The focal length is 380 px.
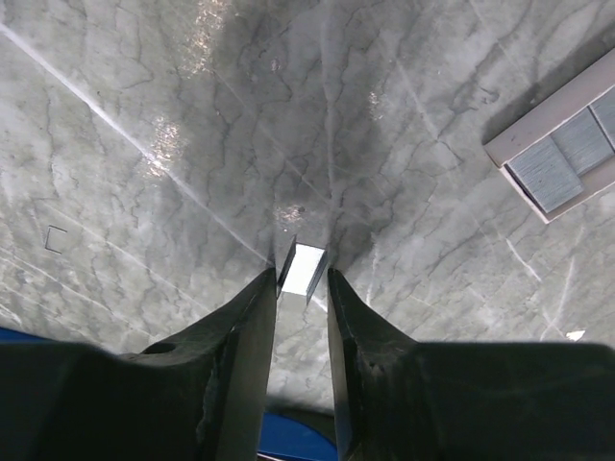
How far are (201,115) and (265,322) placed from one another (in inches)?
2.58

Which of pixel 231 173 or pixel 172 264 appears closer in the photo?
pixel 231 173

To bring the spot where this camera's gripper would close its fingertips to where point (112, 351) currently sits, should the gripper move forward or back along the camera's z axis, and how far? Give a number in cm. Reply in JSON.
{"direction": "forward", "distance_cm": 3.2}

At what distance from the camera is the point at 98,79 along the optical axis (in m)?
0.10

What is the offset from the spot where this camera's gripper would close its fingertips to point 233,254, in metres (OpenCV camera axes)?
(-0.025, -0.008, -0.007)

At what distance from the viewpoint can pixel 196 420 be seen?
0.193ft

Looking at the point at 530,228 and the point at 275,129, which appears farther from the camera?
the point at 530,228

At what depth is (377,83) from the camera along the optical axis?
10.3 cm

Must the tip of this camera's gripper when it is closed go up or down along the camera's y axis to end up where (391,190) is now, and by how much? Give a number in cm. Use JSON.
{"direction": "up", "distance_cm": 3.1}

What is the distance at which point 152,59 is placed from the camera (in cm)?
9.9

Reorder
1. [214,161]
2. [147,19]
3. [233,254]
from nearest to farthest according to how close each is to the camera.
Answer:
[147,19] < [214,161] < [233,254]

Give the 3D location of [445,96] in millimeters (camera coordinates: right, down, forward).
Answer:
(37, -37, 106)

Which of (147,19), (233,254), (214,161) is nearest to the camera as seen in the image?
(147,19)

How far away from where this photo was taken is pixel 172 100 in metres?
0.11

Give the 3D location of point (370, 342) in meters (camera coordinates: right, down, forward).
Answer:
(0.011, 0.023, 0.076)

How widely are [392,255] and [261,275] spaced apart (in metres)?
0.05

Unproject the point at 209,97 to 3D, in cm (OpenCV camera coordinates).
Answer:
(-2.9, -3.7, 10.5)

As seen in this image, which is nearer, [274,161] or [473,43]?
[473,43]

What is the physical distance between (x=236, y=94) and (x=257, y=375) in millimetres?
78

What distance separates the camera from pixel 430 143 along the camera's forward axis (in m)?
0.12

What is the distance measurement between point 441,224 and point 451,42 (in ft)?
0.20

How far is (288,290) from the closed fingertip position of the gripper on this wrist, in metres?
0.01

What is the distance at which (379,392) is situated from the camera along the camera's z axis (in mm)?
46

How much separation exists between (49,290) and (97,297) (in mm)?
19

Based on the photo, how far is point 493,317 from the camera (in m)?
0.17

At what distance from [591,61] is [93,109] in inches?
5.45

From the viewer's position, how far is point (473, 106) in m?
0.11
